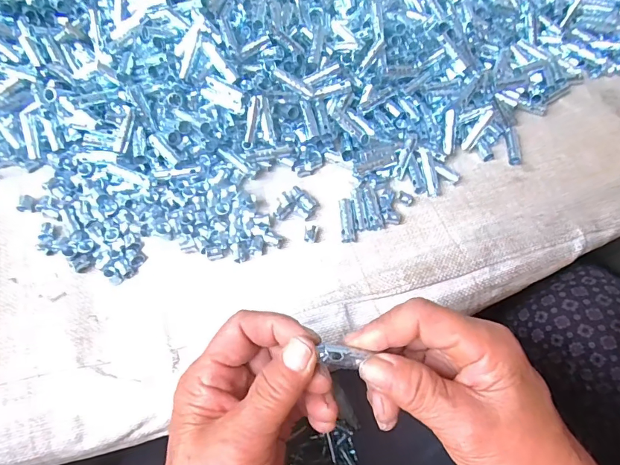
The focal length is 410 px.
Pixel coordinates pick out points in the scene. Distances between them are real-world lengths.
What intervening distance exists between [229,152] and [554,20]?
388 millimetres

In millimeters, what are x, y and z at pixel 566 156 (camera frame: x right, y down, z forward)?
(243, -72, 392)

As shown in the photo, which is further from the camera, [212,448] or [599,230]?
[599,230]

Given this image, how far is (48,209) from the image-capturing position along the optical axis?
1.115 ft

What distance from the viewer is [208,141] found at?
345 millimetres

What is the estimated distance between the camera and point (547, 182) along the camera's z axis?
0.375m

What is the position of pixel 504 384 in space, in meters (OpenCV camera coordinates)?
(0.090, 0.071, 0.192)

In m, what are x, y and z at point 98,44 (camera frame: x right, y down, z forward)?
(-0.198, -0.177, 0.390)

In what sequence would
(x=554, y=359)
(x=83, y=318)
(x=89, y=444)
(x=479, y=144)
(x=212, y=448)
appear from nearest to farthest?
1. (x=212, y=448)
2. (x=89, y=444)
3. (x=83, y=318)
4. (x=554, y=359)
5. (x=479, y=144)

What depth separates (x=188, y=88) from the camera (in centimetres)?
35.4

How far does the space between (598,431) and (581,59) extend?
0.370 m

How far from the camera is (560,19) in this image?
1.493 feet

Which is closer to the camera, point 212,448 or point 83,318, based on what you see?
point 212,448

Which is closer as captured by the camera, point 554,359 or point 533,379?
point 533,379

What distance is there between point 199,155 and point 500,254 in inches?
10.26

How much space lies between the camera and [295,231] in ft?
1.101

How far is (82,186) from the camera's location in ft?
1.145

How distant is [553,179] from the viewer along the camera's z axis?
14.83 inches

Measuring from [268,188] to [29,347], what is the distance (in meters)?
0.212

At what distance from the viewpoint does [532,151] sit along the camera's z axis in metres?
0.394

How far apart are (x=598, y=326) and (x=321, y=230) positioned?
0.228 meters

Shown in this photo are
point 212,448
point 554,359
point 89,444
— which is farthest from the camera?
point 554,359

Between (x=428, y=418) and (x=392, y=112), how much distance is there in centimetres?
27.9
